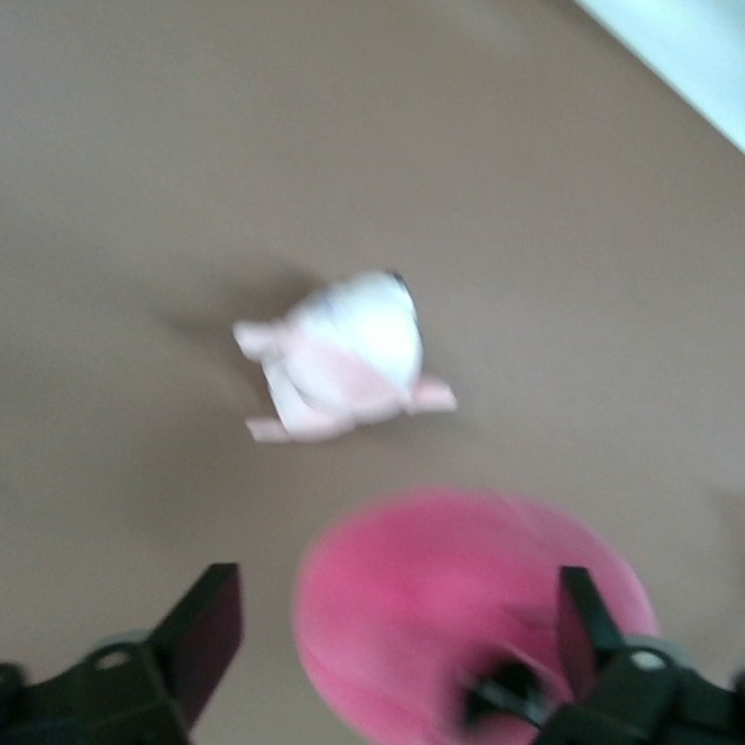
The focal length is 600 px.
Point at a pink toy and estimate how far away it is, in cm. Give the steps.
Pixel: (429, 589)
Endpoints: (337, 711), (571, 517)
Apparent size = sqrt((571 - 337)^2 + (711 - 517)^2) = 304 px
True size ≈ 8.8 cm
Depth = focal length * true size / apparent size = 600 * 8.8 / 304 = 17.4 cm
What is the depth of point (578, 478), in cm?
68.9
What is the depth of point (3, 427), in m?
0.498
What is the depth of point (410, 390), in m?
0.467
